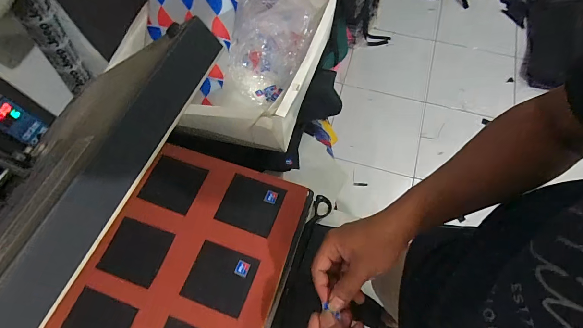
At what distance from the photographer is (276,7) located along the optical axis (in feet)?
2.710

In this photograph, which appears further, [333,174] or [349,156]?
[349,156]

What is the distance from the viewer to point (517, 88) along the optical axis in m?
1.534

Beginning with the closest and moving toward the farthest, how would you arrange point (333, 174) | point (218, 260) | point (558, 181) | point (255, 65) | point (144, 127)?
point (144, 127)
point (558, 181)
point (218, 260)
point (255, 65)
point (333, 174)

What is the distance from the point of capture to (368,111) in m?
1.496

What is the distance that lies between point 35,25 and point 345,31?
122.5 cm

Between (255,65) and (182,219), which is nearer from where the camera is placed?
(182,219)

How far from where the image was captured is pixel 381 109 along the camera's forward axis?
1507 millimetres

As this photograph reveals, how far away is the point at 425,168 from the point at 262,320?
1139 mm

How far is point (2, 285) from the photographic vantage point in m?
0.206

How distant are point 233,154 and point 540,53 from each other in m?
1.805

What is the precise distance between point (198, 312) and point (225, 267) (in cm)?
7.4

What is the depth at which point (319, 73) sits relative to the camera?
87.1 centimetres

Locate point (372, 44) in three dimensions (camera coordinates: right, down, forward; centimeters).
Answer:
(42.4, -62.2, 165.3)

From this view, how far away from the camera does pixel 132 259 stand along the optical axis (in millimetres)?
502

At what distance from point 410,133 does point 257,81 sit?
95.0 cm

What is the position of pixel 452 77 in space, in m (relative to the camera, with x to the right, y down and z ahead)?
(0.833, -0.448, 1.640)

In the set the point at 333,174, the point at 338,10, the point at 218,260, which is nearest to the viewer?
the point at 218,260

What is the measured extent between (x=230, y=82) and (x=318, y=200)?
338 mm

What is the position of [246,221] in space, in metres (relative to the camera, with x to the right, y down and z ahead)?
(-0.077, 0.097, 0.536)

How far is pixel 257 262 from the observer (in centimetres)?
50.8

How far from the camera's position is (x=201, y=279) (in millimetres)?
495

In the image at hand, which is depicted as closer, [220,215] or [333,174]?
[220,215]
